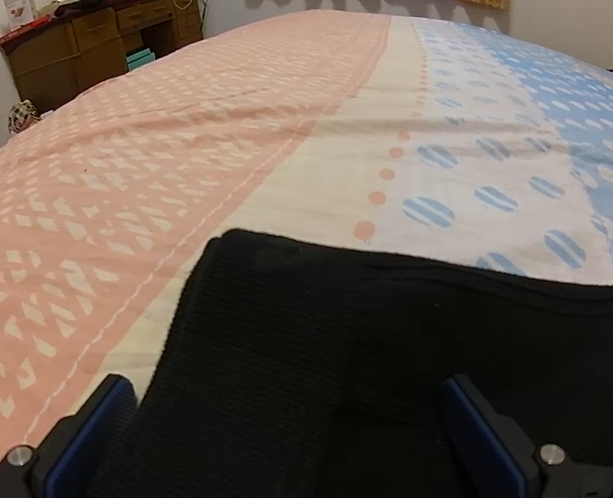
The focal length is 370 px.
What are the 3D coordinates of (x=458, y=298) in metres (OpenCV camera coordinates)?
(0.052, 0.016, 0.115)

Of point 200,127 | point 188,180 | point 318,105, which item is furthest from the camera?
point 318,105

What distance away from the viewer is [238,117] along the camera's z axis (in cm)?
28.6

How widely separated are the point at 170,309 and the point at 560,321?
0.510 feet

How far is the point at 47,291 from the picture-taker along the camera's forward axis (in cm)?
13.5

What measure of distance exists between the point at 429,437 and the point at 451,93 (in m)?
0.384

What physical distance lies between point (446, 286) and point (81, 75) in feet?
5.745

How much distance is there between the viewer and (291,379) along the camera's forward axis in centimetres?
9.6

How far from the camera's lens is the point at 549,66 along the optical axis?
0.661m

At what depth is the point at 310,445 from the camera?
85mm

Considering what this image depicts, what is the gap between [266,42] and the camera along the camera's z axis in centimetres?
57.4

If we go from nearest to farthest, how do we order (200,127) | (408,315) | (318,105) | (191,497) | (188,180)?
(191,497), (408,315), (188,180), (200,127), (318,105)

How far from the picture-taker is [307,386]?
0.310 feet

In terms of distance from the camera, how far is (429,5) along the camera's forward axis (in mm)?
1694

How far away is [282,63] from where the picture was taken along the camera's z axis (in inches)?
17.23

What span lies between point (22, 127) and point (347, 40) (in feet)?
5.523

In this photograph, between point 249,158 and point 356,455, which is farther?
point 249,158

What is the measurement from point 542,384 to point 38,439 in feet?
0.577

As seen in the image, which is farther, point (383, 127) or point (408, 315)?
point (383, 127)

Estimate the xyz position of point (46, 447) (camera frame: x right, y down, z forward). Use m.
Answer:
(-0.059, 0.044, 0.057)

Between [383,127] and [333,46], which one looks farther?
[333,46]

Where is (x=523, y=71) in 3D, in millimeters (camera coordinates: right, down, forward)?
(403, -333, 528)

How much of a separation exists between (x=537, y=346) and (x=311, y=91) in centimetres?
31.4
